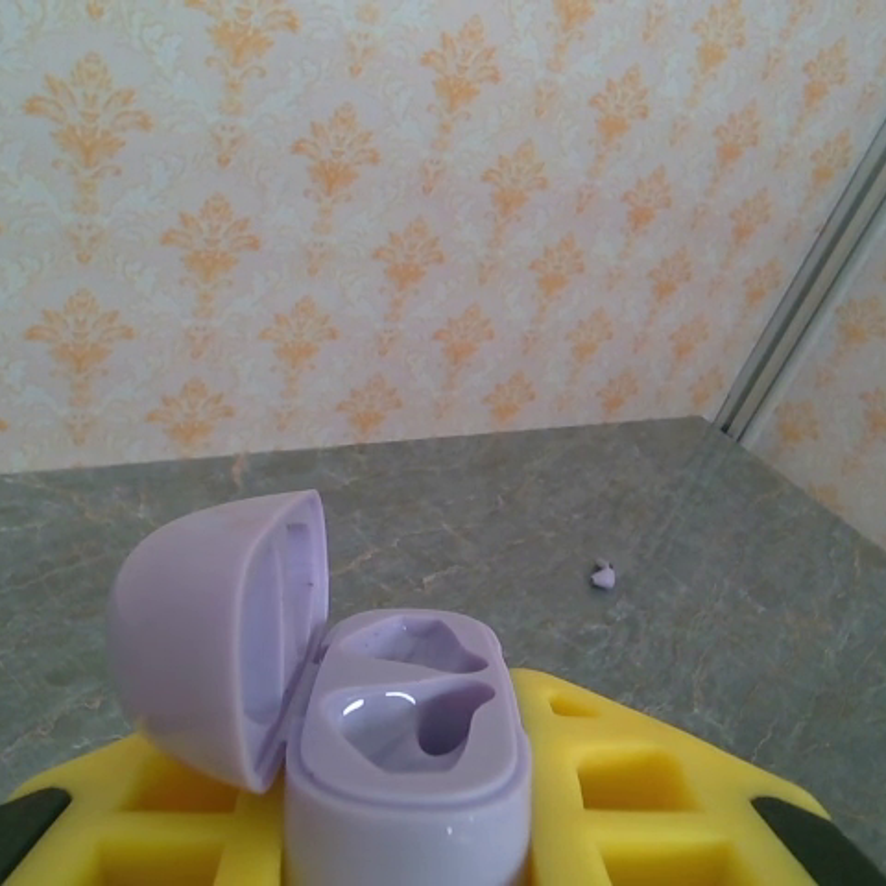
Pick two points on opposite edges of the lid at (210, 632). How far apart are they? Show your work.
Physical span ≈ 2.6 cm
Edge pixels: (171, 753), (254, 498)
Apparent span = √((254 − 171)² + (753 − 498)²) = 268 px
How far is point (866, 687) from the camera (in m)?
0.499
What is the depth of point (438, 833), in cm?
5.6
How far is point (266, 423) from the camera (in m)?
0.537
